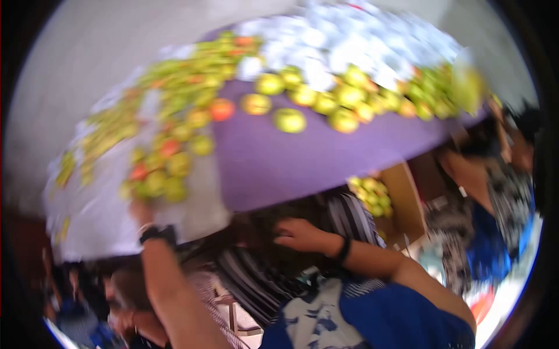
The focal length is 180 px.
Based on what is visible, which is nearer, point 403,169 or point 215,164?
point 215,164

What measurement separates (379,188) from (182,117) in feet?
2.843

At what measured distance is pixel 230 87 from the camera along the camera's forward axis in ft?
1.699

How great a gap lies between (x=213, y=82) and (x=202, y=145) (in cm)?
22.0

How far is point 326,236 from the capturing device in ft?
1.081

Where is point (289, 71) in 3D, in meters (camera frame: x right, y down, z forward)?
(0.044, -0.287, 0.447)

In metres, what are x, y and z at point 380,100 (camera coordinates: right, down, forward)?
(0.303, -0.207, 0.412)

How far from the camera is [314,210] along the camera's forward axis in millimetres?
709

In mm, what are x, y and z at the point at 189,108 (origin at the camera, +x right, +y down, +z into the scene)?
(-263, -201, 484)

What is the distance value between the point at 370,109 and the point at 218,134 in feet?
1.363

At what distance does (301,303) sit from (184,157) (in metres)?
0.454

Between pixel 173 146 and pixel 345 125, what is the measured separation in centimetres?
46.7

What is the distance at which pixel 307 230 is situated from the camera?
0.347 m

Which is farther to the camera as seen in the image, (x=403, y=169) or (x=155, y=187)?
(x=403, y=169)

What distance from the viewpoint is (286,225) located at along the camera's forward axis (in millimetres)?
388

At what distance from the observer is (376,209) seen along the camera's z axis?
2.391ft

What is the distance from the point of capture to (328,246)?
32.1 cm

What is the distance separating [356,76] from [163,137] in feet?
1.911

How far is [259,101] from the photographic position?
17.43 inches

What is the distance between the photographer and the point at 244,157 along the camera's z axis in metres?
0.435
